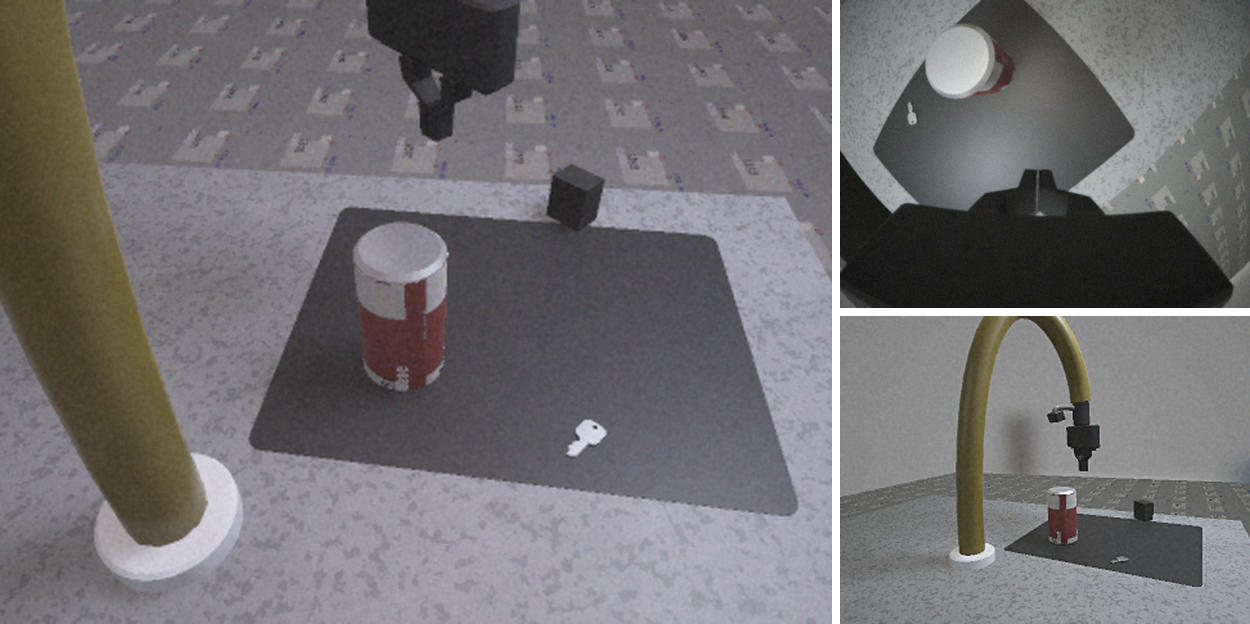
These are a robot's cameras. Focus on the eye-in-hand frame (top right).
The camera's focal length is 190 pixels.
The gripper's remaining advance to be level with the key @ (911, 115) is 14.7 cm.
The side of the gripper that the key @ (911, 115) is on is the left.
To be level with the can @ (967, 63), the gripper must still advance 2.5 cm.
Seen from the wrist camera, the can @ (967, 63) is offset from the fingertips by 5.6 cm to the left.
